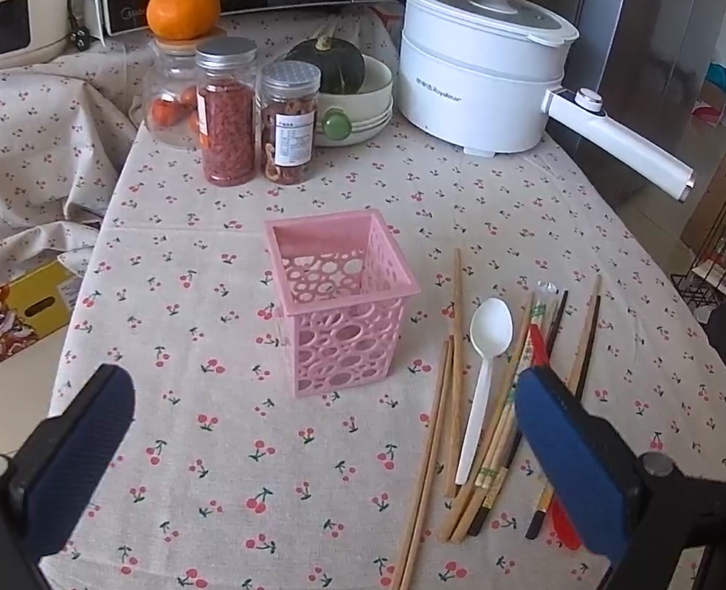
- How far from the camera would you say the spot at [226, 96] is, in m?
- ~0.372 m.
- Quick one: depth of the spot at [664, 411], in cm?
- ~31.8 cm.
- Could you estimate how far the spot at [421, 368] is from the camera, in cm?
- ~33.6 cm.
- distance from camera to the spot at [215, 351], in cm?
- ~32.1 cm.
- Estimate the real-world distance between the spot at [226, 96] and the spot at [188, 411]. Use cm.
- ~27.6 cm.
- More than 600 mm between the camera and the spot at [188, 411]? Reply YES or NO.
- NO.
